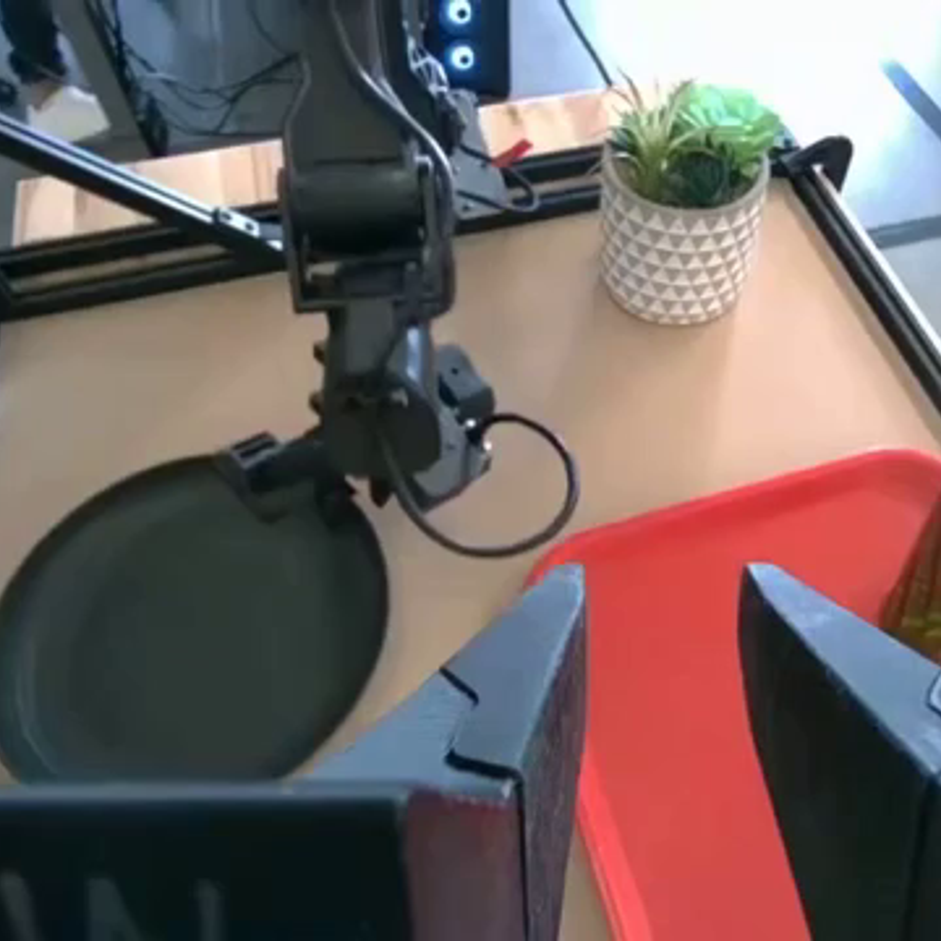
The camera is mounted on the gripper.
Does the green plant have a width smaller than 80 millimeters? Yes or no? Answer: no
As seen in the frame, should the tray at (x=673, y=798) be carried up or down to reach the green plant? Answer: up
Say right or left: which way should the tray at (x=673, y=798) move to be centred horizontally in this photo? Answer: left
